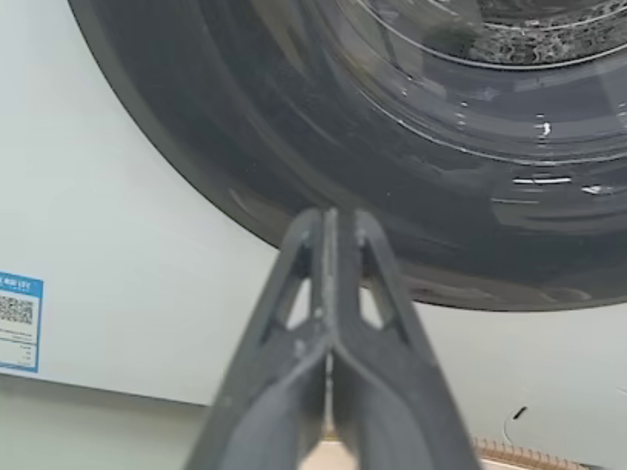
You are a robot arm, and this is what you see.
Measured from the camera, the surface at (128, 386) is 58.3 centimeters away.
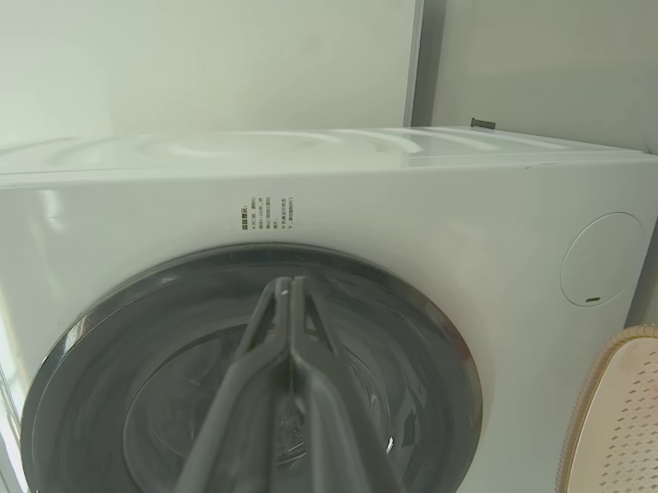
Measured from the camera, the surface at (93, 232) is 35.3 centimeters away.
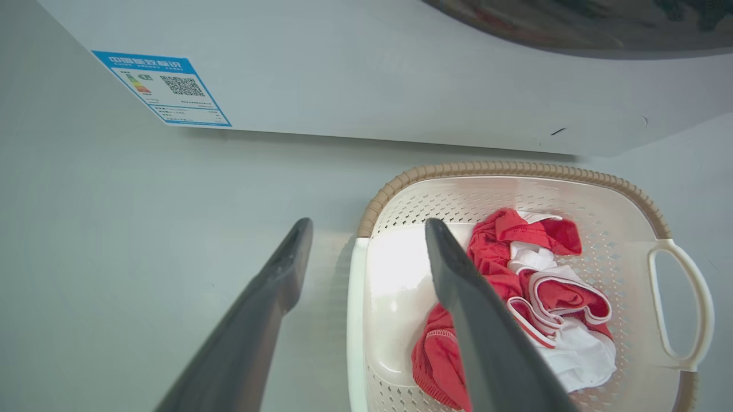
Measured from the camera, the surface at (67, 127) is 28.8 centimeters away.
